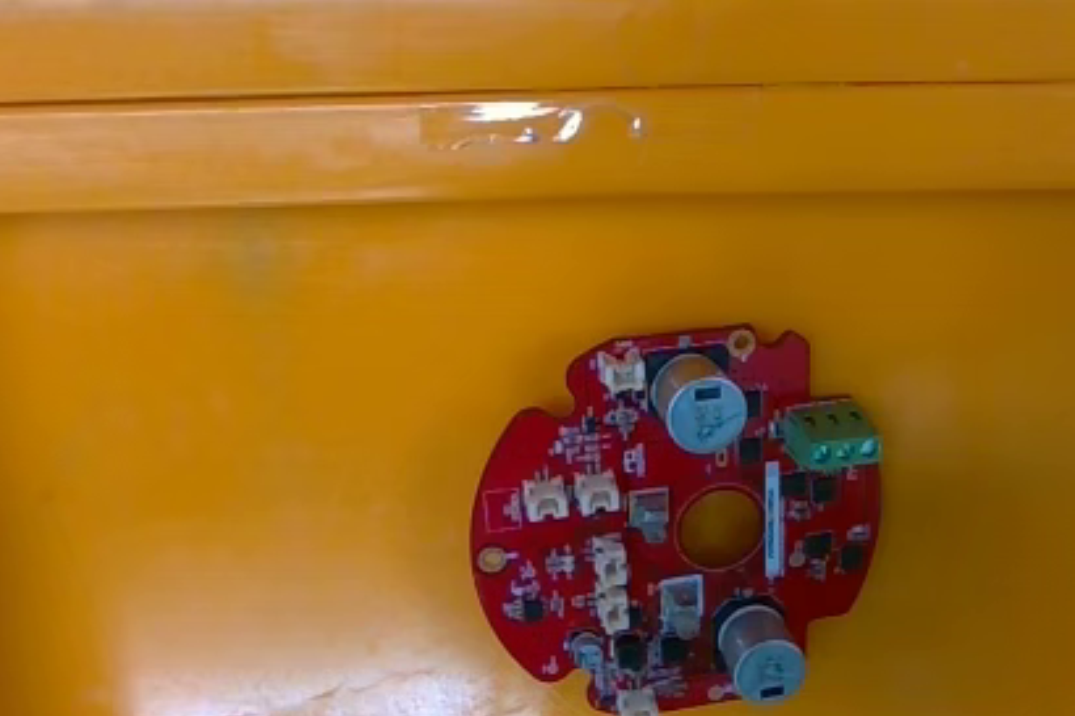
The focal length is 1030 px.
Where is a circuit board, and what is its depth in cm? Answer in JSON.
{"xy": [601, 538], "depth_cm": 22.0}
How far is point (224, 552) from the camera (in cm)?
23.5
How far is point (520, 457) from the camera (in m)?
0.213
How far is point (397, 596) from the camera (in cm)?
23.9
